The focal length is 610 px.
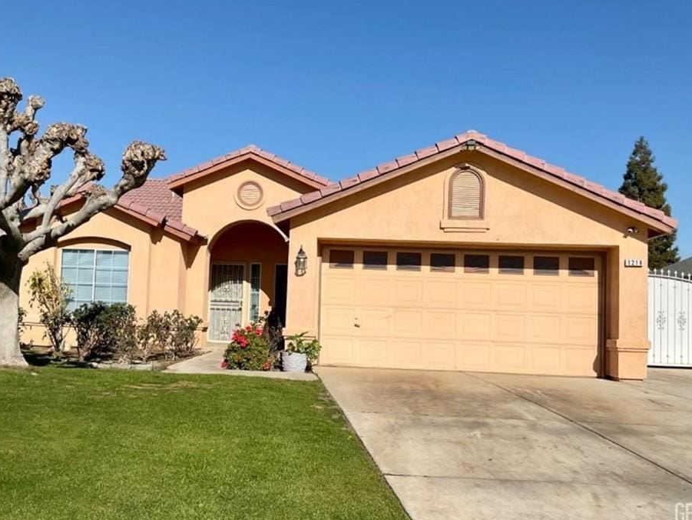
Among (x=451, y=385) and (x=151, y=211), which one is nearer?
(x=451, y=385)

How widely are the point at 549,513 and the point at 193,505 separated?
2.47m

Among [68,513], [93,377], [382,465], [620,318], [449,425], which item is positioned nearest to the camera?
[68,513]

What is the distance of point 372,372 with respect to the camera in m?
11.1

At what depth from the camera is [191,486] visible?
4.35 metres

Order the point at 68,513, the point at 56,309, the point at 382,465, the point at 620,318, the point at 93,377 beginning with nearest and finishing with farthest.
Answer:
the point at 68,513 < the point at 382,465 < the point at 93,377 < the point at 620,318 < the point at 56,309

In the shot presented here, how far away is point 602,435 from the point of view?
21.9ft

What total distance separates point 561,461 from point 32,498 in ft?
14.2

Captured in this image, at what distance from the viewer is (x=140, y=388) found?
8.06 meters

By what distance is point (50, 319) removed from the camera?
12603mm

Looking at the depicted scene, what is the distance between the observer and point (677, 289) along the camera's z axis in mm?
13622

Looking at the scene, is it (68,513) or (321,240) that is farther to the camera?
(321,240)

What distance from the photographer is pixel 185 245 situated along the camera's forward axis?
15.2 m

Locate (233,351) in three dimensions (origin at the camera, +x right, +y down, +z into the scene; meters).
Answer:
(-2.05, 1.65, 11.08)

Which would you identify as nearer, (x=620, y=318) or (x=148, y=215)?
(x=620, y=318)

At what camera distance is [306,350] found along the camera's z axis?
36.7 ft

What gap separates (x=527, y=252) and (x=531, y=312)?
3.82ft

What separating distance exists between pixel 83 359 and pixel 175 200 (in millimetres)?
7627

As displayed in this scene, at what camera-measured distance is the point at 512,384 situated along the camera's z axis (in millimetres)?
10255

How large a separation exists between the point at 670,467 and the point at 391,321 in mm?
6731

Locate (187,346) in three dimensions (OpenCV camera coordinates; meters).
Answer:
(-3.51, 1.91, 13.49)

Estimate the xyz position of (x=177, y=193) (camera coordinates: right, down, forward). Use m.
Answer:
(-4.65, -1.83, 16.78)

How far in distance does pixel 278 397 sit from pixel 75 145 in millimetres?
4582
